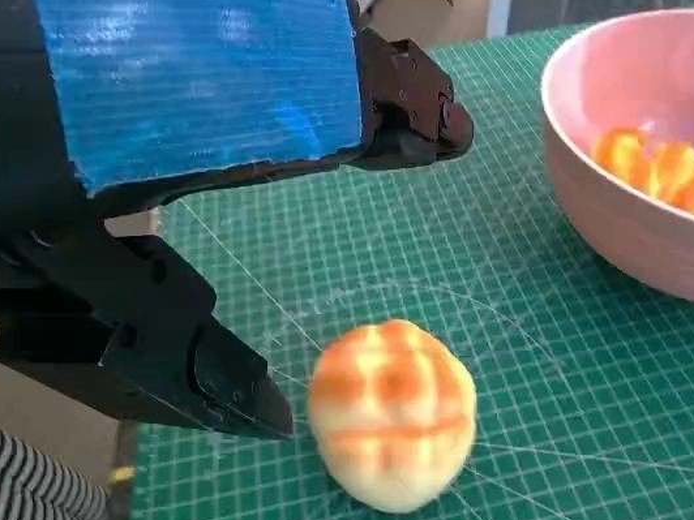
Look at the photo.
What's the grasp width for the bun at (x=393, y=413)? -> Approx. 3 in
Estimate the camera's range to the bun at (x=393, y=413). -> Approx. 8 in
